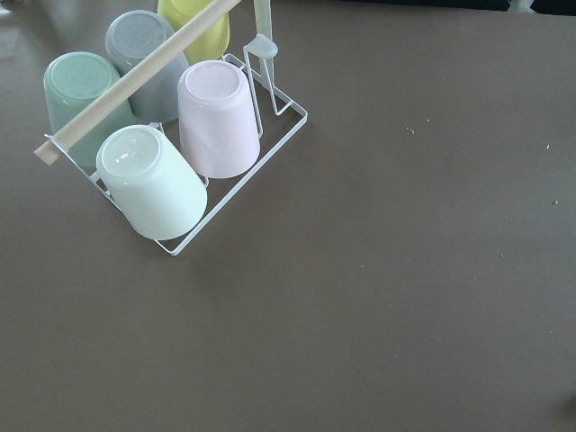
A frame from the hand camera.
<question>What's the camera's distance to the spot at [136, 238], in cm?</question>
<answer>46 cm</answer>
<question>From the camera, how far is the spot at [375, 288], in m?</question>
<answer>0.45 m</answer>
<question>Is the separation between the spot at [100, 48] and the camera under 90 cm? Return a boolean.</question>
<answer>true</answer>
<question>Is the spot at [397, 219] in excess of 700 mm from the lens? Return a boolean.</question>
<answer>false</answer>
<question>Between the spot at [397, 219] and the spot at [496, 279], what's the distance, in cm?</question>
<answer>12 cm</answer>
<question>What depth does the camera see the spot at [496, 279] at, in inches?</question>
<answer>18 in</answer>
